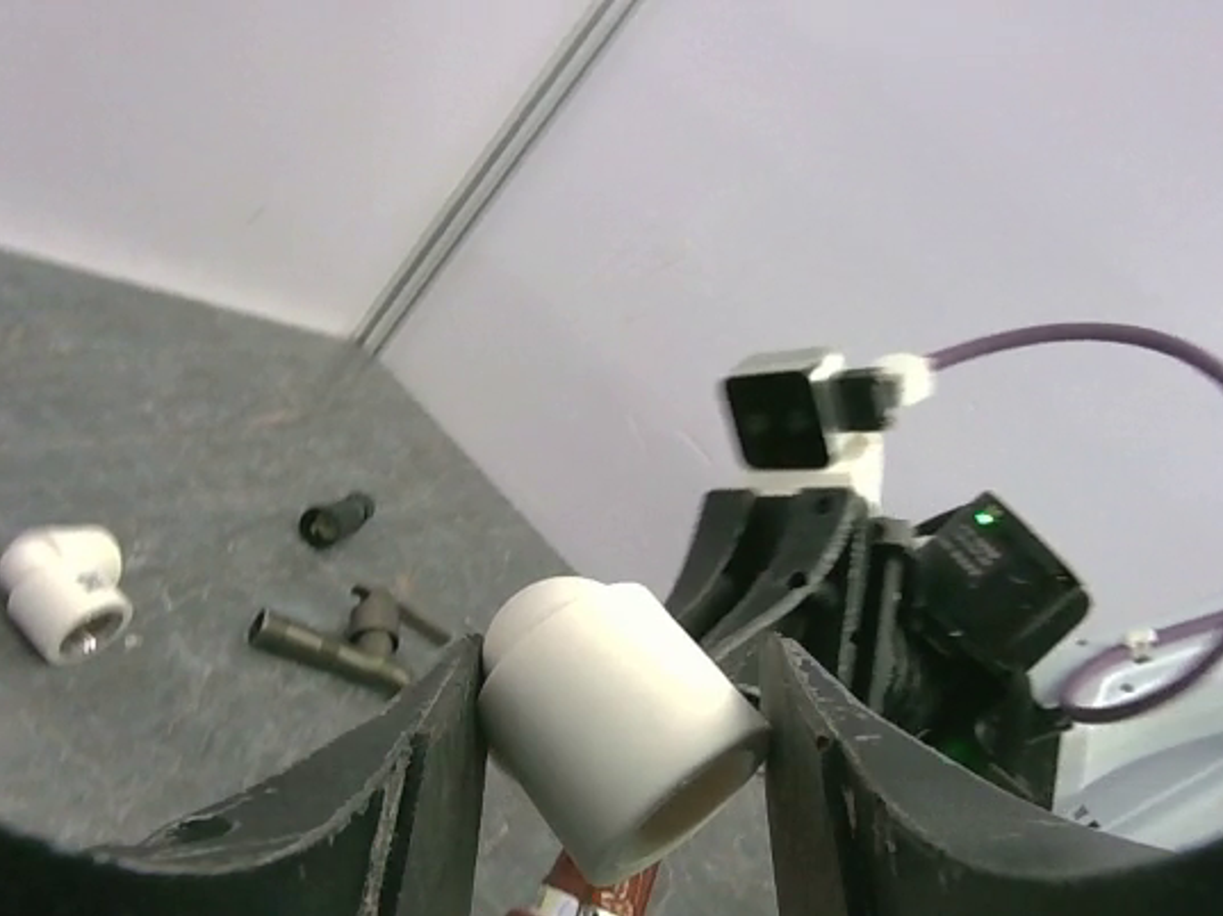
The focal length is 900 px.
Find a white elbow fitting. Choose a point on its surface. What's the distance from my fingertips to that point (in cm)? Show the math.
Where the fingertips would meet: pixel (631, 661), depth ≈ 14.9 cm
White elbow fitting: pixel (60, 575), depth ≈ 37.0 cm
Forward = object depth − fingertip depth = 37.0 − 14.9 = 22.1 cm
Right of the fingertips ≈ -24.2 cm
Down from the fingertips ≈ -0.8 cm
Straight-line distance = √(forward² + right² + down²) = √(22.1² + (-24.2)² + (-0.8)²) = 32.8 cm
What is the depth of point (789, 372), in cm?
32.6
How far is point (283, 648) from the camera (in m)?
0.478
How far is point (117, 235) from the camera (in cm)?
69.1
